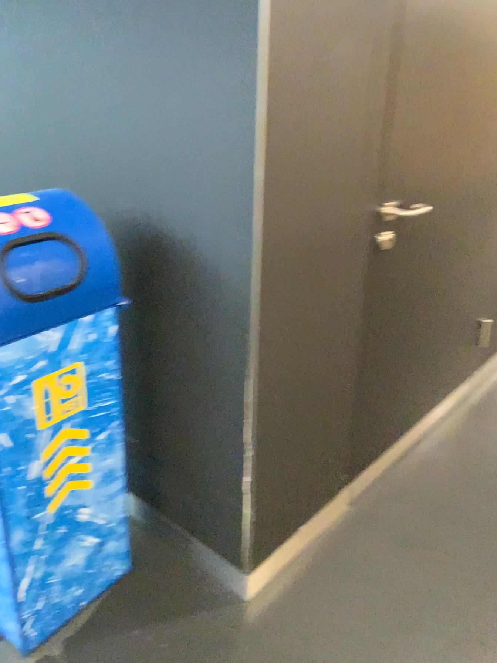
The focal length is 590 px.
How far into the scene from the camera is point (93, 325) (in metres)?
1.40

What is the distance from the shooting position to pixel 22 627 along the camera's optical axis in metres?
1.47

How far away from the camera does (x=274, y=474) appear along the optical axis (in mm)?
1599

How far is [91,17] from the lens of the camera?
1413mm

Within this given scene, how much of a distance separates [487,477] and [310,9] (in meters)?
1.75

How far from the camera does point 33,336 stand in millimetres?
1254

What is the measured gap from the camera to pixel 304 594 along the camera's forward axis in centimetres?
170

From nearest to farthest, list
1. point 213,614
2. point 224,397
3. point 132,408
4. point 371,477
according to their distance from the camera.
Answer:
point 224,397 → point 213,614 → point 132,408 → point 371,477

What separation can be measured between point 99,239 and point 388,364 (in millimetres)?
1064

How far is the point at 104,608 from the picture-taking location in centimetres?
164

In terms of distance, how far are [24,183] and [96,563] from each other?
1168 mm

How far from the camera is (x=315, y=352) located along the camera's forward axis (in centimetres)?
158

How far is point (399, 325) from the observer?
6.37 feet

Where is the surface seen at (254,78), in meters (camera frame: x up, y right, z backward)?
(0.50, 0.01, -1.15)

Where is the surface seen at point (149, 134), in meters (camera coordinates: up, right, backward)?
(0.47, -0.24, -1.40)

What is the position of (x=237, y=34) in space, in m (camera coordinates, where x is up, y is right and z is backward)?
(0.59, -0.02, -1.15)

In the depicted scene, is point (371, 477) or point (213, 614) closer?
point (213, 614)

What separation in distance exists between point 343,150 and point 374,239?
32 centimetres

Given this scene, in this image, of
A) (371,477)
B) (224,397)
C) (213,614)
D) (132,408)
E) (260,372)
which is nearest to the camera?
(260,372)

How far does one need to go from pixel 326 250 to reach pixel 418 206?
0.49m

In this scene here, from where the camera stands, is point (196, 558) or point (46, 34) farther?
point (196, 558)

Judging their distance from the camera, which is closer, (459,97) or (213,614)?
(213,614)

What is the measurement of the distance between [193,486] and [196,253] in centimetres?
70
